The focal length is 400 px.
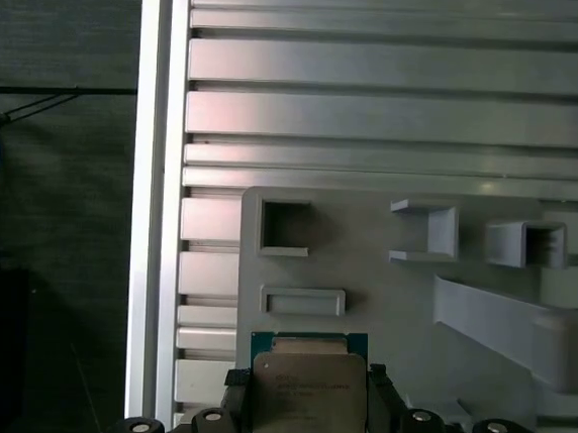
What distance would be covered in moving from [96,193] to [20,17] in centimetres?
59.3

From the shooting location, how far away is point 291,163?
298 millimetres

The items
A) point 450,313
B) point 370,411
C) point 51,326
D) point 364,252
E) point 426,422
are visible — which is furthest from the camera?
point 51,326

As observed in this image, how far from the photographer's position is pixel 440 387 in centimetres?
28.5

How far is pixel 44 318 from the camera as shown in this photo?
1.130 m

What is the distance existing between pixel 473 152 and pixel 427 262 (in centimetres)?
9.0

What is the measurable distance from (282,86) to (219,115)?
0.170ft

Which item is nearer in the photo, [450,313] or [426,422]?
[426,422]

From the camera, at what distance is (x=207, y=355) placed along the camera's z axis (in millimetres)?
293

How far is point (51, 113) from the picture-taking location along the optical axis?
1170 millimetres

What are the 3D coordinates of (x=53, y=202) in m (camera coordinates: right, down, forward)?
(-0.689, -0.042, 1.156)

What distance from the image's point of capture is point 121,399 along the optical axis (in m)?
1.121

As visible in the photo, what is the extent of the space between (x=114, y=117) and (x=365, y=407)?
1.209m

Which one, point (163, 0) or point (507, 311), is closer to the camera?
point (507, 311)

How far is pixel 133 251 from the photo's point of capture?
29.5 centimetres

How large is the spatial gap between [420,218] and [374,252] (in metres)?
0.042

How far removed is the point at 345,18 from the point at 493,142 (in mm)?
145

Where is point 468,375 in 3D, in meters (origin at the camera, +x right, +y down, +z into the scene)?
(0.129, 0.115, 0.285)

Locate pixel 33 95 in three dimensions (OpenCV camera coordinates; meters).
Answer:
(-0.705, -0.335, 1.096)

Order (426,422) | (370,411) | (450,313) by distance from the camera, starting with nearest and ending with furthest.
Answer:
1. (426,422)
2. (370,411)
3. (450,313)

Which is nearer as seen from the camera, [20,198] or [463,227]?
[463,227]

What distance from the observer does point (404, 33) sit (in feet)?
0.993

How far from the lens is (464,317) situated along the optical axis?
0.245 m
